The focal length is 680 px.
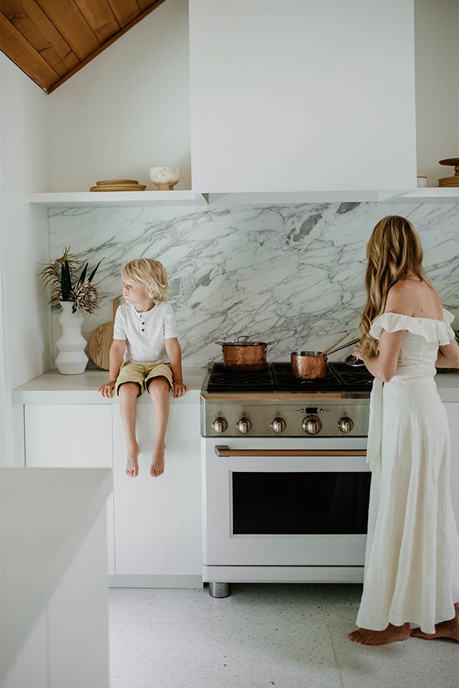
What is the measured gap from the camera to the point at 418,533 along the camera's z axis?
2398 mm

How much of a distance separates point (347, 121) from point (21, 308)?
1603 millimetres

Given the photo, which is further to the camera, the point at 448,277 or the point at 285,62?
the point at 448,277

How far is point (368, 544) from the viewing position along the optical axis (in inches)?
100

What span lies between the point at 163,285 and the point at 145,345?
0.91ft

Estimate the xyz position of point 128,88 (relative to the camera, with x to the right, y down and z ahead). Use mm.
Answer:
(-498, -1252, 3334)

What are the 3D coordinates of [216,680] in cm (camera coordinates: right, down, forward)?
(-4, 112, 227)

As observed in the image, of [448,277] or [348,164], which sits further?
[448,277]

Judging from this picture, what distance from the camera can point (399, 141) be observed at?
2.77 metres

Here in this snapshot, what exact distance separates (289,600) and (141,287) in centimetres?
146

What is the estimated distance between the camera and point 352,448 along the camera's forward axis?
2689 mm

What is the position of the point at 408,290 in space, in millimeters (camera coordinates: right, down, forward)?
(619, -184, 2352)

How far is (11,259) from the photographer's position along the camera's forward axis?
2.86 m

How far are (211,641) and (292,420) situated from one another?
2.87 ft

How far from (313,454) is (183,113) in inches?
70.4

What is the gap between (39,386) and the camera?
2.91m

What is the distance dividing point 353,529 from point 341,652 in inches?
18.8

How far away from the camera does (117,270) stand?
3.41 meters

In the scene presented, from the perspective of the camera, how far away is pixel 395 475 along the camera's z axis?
2.40 meters

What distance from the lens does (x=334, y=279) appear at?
133 inches

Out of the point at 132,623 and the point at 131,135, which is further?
the point at 131,135
